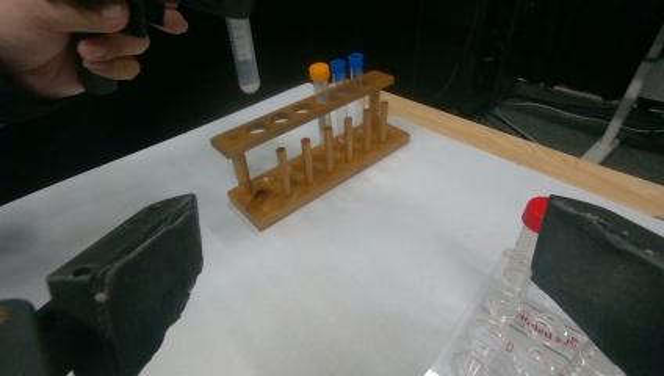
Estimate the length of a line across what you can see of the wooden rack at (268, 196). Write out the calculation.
Real size ≈ 19.1 cm
Edge pixels: (238, 182), (386, 120)
Apparent size = √((386 - 238)² + (182 - 120)²) = 160 px
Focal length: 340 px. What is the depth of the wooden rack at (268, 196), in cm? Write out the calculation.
Distance from the camera = focal length × real size / apparent size = 340 × 19.1 / 160 = 40.6 cm
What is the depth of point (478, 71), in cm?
153.4
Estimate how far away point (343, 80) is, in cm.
39.3
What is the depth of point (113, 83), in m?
0.268
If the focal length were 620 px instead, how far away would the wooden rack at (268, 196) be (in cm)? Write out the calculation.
Distance from the camera = focal length × real size / apparent size = 620 × 19.1 / 160 = 74.0 cm
